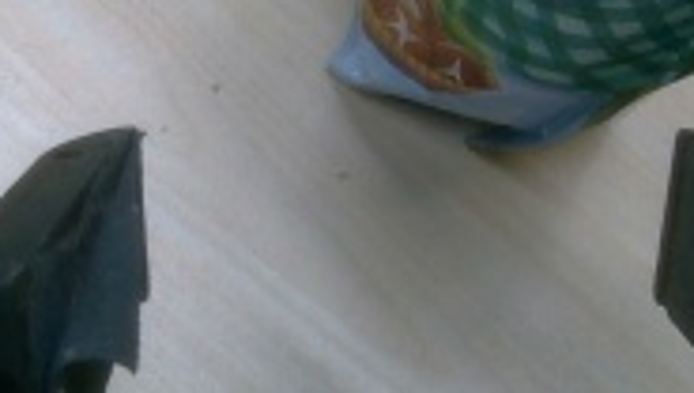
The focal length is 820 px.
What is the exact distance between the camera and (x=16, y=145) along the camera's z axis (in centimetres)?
15.3

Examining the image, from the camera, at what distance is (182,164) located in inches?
6.36

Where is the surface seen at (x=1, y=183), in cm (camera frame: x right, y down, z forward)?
(-6.3, -0.3, 14.9)

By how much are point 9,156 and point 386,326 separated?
78 mm

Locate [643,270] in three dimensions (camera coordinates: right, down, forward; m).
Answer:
(0.064, 0.016, 0.181)

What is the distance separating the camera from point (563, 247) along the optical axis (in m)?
0.178

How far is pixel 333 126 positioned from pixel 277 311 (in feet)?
0.142

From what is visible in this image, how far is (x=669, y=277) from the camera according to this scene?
0.108 metres

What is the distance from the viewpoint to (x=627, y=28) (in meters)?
0.122

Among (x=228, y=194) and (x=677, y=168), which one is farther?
(x=228, y=194)

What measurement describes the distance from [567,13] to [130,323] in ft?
0.260

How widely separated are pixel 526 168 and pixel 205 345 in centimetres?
8.1

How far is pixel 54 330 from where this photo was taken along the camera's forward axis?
7.0 centimetres

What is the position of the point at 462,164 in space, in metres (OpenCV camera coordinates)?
(0.025, -0.007, 0.180)

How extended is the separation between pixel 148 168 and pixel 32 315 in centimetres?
9.6

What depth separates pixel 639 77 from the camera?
13.1 centimetres

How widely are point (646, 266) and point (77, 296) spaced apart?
0.139 metres

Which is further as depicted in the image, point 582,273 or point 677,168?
point 582,273

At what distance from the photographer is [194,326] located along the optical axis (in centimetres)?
14.8

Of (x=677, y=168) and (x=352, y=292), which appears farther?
(x=352, y=292)

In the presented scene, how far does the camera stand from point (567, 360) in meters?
0.166
